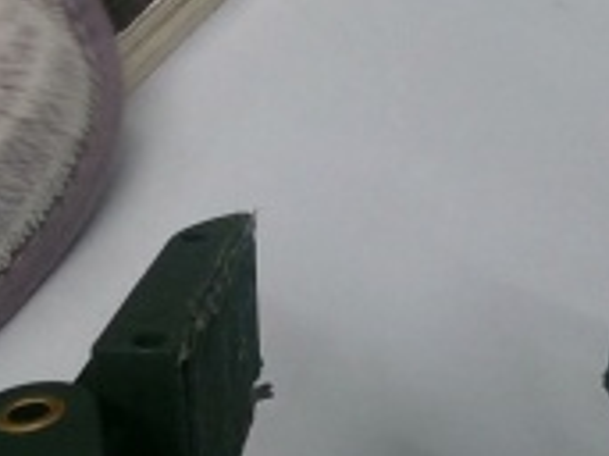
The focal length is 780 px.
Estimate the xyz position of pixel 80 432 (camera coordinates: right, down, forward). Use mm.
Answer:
(-18, 17, 65)

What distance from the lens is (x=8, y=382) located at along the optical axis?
13.8 centimetres

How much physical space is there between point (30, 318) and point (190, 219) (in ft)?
0.117

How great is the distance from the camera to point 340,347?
0.455 ft

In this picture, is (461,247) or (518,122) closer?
(461,247)

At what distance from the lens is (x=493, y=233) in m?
0.153

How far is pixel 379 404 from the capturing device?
131 millimetres

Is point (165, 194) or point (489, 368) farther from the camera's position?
point (165, 194)

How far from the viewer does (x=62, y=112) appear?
0.163 meters

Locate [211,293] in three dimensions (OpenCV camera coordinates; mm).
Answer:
(-9, 7, 82)

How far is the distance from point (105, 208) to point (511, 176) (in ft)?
0.279

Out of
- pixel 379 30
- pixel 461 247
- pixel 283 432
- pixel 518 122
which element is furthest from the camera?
pixel 379 30

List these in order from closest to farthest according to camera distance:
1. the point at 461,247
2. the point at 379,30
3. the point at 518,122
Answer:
the point at 461,247 → the point at 518,122 → the point at 379,30

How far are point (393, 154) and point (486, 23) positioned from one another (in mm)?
55

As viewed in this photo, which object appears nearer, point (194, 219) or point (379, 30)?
point (194, 219)

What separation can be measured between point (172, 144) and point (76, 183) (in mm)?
24

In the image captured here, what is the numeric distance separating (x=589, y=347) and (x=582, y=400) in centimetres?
1.1

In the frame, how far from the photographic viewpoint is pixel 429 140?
0.562 feet

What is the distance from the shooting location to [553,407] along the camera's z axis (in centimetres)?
12.8

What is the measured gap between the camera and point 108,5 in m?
0.186

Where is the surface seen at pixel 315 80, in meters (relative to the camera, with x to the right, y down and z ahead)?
(0.003, -0.035, 0.187)

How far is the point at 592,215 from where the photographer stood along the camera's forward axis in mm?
155

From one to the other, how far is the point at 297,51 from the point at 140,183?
0.054 metres
